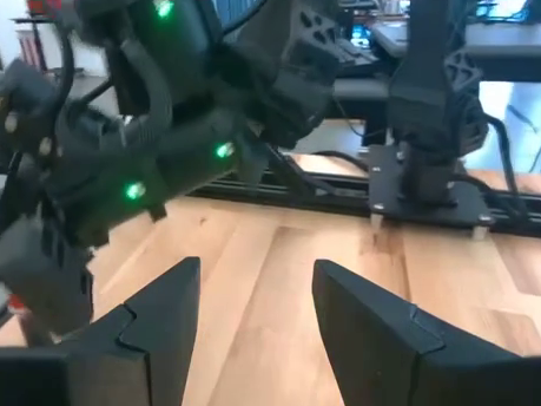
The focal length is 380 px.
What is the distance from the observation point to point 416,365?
61 mm

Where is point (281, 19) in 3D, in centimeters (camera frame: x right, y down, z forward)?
(0.6, -11.1, 23.5)

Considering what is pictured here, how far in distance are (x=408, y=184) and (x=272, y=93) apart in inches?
10.90

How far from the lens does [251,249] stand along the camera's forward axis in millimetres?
408

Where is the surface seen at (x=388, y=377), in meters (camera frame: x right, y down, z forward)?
(0.020, 0.030, 0.069)

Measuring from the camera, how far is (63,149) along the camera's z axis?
0.633 ft

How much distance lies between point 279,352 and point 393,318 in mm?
239

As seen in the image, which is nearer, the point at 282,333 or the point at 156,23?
the point at 156,23

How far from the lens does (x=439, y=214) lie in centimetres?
44.0

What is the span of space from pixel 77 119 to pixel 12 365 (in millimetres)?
195

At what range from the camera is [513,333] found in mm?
318

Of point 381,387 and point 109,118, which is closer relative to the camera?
point 381,387

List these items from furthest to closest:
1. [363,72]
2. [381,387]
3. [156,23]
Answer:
[363,72], [156,23], [381,387]

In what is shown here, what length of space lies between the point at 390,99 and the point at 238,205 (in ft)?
0.70

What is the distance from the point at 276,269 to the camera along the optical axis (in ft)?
1.24

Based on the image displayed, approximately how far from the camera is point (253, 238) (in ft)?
1.40

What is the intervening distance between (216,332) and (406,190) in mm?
282

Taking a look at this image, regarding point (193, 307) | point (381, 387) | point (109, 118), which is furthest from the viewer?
point (109, 118)

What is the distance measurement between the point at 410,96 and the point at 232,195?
23.5 cm

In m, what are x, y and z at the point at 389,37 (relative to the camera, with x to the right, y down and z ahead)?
(0.246, -0.347, 0.833)

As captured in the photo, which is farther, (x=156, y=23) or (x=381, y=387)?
(x=156, y=23)

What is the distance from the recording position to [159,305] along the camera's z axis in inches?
2.85

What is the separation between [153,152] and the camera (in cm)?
21.6
